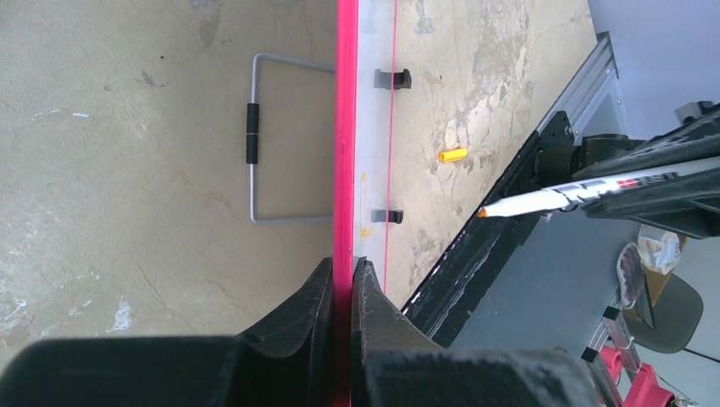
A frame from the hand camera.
Query: In this picture, how far from the camera is the spot at x=656, y=190? [cm]
Result: around 14.9cm
Query: In this picture, how far from the camera is the spot at x=643, y=251? [cm]
Result: around 86.2cm
Query: In this picture, how far from the camera is the spot at x=388, y=164? [cm]
Result: around 42.2cm
Query: In this picture, how far from the camera is the spot at x=254, y=271? [cm]
Result: around 35.1cm
Query: In this picture, how far from the camera is the spot at x=154, y=281? [cm]
Result: around 30.3cm
Query: In this picture, how far from the camera is the spot at x=119, y=79? [cm]
Result: around 27.0cm
Query: Tell me how far it is between the spot at x=254, y=271 and the spot at x=284, y=336. [cm]
Result: around 29.4cm
